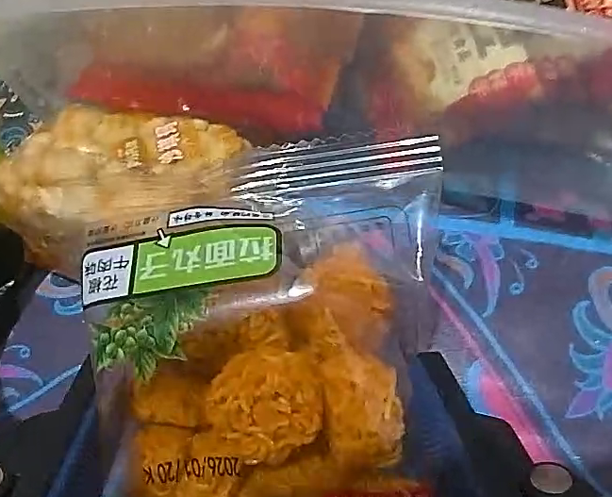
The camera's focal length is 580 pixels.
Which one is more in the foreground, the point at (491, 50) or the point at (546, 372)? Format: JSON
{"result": "point at (491, 50)"}
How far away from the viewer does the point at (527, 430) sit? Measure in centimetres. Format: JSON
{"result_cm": 11.6}
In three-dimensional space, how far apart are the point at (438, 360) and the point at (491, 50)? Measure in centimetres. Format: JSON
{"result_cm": 6.0}
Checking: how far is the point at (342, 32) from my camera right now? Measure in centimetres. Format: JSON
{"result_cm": 11.0}
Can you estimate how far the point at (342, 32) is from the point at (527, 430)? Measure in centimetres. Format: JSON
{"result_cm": 9.2}
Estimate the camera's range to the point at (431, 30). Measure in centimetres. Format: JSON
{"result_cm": 10.2}
